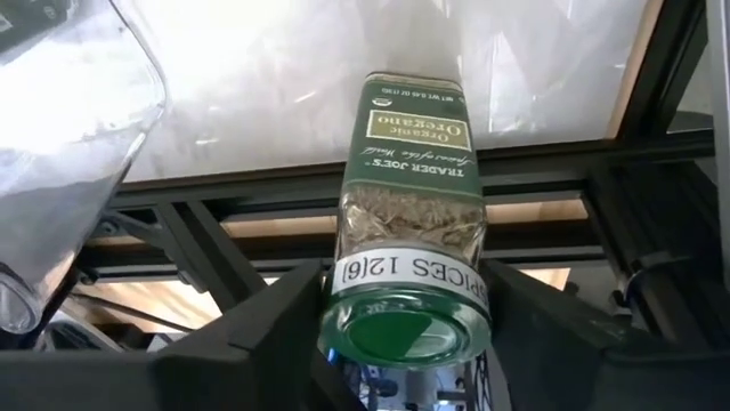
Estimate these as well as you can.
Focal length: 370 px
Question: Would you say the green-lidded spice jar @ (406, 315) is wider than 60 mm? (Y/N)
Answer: N

